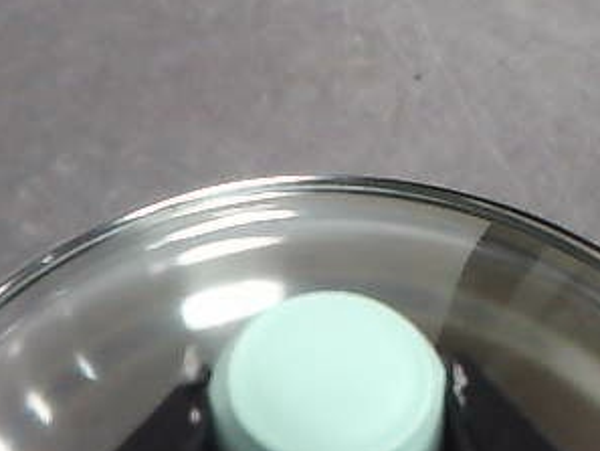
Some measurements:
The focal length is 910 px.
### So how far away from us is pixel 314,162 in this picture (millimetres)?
In this image, the depth of pixel 314,162 is roughly 447 mm.

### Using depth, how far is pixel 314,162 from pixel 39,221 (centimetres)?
Straight-line distance, pixel 314,162 to pixel 39,221: 13.1 cm.

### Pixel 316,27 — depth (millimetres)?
The range from the camera to pixel 316,27 is 536 mm.

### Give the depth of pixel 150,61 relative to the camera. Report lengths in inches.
Pixel 150,61 is at a depth of 20.2 in.

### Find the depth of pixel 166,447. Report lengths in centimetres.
The distance between the lens and pixel 166,447 is 9.7 cm.

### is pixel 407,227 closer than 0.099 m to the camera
No

